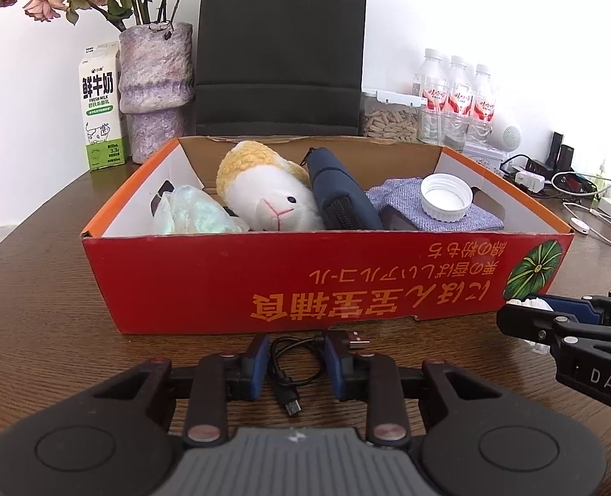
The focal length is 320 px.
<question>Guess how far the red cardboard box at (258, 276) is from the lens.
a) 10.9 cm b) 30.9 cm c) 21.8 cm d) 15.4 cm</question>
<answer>d</answer>
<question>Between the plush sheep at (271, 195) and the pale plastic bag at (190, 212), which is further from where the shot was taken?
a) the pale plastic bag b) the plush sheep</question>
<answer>b</answer>
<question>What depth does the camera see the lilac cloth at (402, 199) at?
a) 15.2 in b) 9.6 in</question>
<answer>b</answer>
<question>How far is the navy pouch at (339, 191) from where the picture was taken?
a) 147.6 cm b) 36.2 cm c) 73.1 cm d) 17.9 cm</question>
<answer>d</answer>
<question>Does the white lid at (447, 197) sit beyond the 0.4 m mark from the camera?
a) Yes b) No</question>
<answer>b</answer>
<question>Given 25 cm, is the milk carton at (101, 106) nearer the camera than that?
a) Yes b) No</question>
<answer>b</answer>
